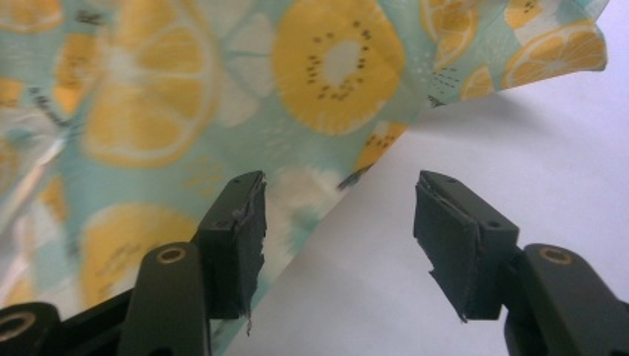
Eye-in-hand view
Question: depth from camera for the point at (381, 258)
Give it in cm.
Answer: approx. 17.6 centimeters

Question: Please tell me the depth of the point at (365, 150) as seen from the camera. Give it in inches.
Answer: approx. 5.0 inches

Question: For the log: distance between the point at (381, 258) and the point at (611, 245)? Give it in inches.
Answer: approx. 4.9 inches

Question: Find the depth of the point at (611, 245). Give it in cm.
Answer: approx. 17.4 centimeters

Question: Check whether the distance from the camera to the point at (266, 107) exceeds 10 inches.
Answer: no

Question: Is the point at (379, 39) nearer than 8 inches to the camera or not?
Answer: yes

